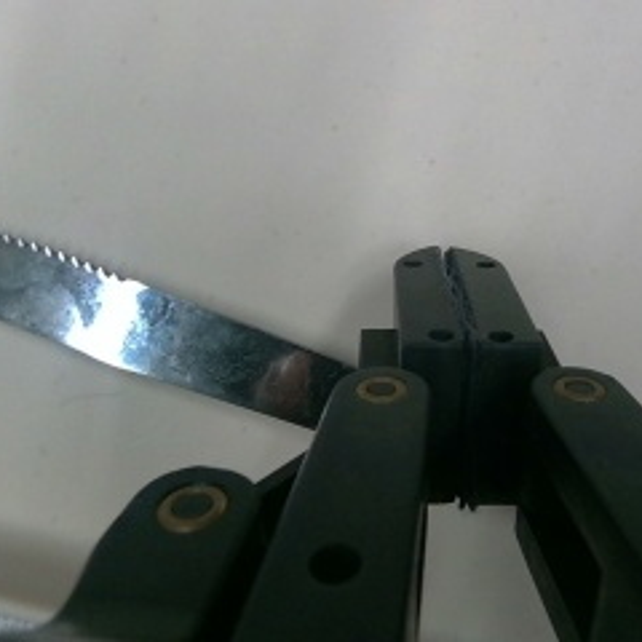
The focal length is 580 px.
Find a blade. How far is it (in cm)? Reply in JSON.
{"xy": [20, 282], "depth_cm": 10.3}
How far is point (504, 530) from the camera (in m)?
0.111
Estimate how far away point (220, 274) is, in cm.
10.6
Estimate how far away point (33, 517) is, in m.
0.105
